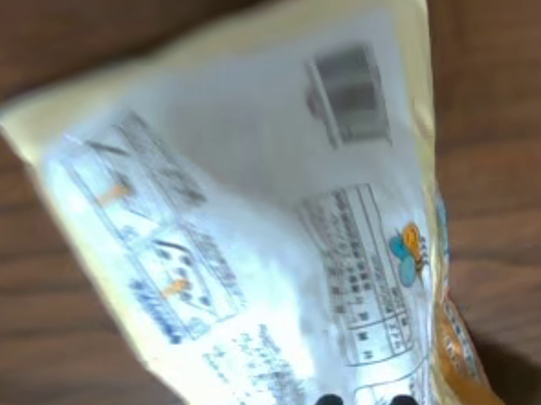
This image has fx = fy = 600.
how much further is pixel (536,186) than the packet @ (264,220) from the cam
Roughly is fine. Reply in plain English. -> by 0.04m
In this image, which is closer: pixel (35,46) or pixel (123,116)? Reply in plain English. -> Pixel (123,116) is in front.
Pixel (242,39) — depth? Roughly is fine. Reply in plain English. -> Maybe 0.16m.
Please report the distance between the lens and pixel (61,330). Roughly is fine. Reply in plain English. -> That's 0.20m.
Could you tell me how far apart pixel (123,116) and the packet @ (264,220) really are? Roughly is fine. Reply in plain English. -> My estimate is 0.05m.
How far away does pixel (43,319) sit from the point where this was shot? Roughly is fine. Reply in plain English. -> Estimated at 0.20m.
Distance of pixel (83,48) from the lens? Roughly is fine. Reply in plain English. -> Estimated at 0.20m.
